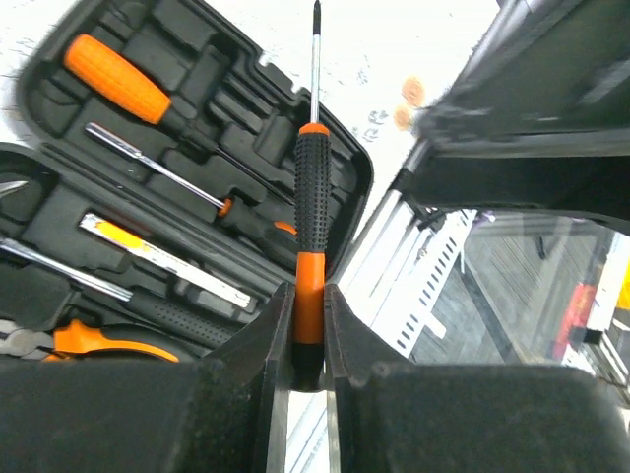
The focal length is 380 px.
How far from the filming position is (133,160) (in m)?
0.257

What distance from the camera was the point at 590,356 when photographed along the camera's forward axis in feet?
2.285

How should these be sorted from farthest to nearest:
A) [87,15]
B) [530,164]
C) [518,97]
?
[87,15]
[530,164]
[518,97]

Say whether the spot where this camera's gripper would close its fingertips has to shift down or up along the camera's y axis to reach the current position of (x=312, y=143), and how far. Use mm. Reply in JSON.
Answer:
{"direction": "up", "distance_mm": 53}

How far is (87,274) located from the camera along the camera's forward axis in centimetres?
24.1

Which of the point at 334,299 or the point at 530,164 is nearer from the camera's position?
the point at 334,299

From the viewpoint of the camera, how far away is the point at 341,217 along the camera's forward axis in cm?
35.9

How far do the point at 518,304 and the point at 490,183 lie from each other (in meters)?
0.482

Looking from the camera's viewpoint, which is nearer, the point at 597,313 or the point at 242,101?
the point at 242,101

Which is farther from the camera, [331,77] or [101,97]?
[331,77]

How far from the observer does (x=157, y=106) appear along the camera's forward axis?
0.844 feet

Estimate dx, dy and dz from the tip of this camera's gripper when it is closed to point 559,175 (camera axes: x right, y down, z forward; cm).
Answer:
(10.2, -4.5, 0.4)

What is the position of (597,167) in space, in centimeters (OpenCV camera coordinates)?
(11.2, -3.0, 15.1)

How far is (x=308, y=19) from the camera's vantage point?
14.27 inches

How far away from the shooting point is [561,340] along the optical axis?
0.640 metres

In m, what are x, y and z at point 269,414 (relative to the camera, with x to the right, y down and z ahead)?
(-0.008, 0.030, 0.067)

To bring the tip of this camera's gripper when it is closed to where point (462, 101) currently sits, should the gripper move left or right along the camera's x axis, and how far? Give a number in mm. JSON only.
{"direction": "right", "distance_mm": 41}

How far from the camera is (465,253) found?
49.1 cm

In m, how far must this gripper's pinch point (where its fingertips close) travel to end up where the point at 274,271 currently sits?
0.156

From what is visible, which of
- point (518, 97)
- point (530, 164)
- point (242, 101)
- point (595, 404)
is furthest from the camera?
point (242, 101)

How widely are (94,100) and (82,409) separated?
27.5 cm

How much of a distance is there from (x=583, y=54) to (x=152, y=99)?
0.801 feet

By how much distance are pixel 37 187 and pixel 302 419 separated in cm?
27.8

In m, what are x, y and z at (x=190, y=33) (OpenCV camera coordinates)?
(-0.092, -0.151, 0.274)

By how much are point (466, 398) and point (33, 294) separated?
261 millimetres

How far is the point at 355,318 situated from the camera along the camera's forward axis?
0.104 meters

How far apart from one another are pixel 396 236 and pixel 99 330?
11.58 inches
